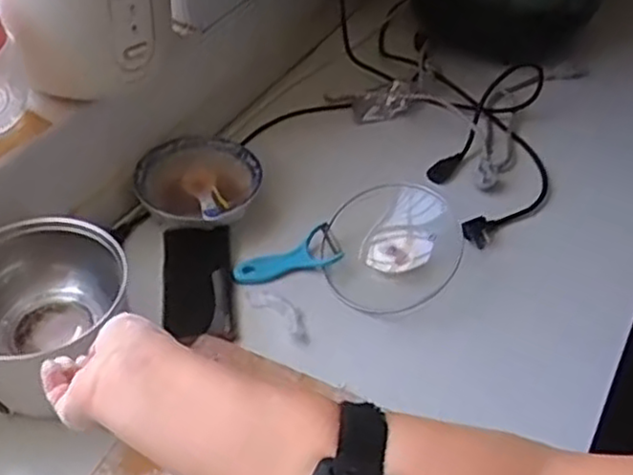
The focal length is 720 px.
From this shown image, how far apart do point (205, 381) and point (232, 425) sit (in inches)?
1.30

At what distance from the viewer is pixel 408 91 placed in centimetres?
106.2

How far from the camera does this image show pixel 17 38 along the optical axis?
72.2cm

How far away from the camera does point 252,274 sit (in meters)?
0.823

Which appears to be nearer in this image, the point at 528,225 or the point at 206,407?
the point at 206,407

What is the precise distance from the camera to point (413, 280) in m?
0.804

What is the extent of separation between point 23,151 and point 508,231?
57.2 centimetres

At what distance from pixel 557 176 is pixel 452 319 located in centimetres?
27.4

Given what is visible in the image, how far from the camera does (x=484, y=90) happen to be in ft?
3.634

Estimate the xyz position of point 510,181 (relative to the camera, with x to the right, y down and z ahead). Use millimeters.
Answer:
(255, -74, 965)

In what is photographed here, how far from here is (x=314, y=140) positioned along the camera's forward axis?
1.085 metres

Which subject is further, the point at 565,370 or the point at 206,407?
the point at 565,370

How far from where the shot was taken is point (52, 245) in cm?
69.5

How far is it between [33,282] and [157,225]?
20.8cm

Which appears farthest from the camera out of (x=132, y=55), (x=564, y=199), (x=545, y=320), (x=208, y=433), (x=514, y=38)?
(x=514, y=38)

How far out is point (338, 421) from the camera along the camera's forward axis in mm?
308

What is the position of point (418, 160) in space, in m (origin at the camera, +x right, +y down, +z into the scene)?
(0.147, -0.112, 1.057)

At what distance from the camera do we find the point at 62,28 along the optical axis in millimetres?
714

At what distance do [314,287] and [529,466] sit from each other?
0.543 metres

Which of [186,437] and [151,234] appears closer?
[186,437]

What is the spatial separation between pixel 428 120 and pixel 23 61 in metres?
0.557

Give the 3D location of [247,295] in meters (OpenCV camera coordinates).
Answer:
(-0.077, 0.065, 0.799)

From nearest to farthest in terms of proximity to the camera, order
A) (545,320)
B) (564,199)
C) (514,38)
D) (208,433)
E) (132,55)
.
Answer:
(208,433) < (132,55) < (545,320) < (564,199) < (514,38)
